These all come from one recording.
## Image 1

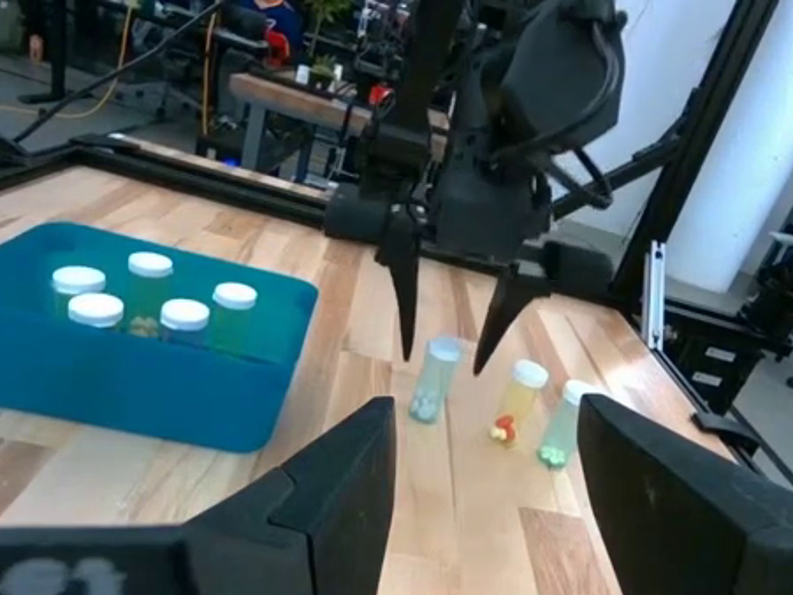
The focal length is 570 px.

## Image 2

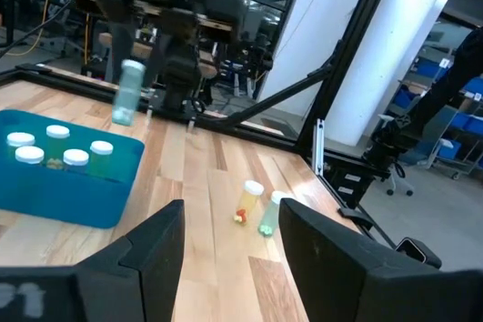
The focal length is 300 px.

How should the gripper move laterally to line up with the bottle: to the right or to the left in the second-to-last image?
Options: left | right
right
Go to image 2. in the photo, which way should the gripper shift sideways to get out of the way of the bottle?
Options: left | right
right
